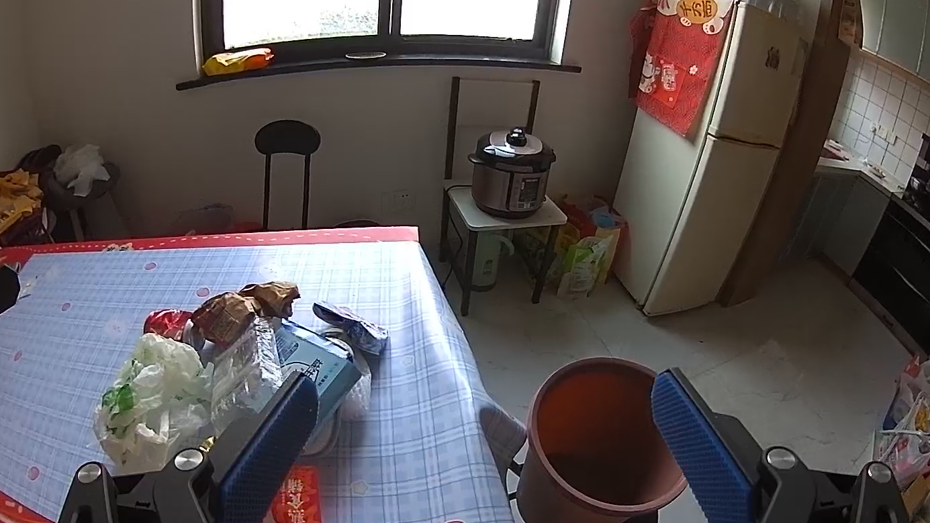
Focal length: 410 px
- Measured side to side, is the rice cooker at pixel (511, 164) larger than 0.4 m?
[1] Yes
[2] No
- 2
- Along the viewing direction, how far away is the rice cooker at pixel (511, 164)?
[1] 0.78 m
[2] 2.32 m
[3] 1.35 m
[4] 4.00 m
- 3
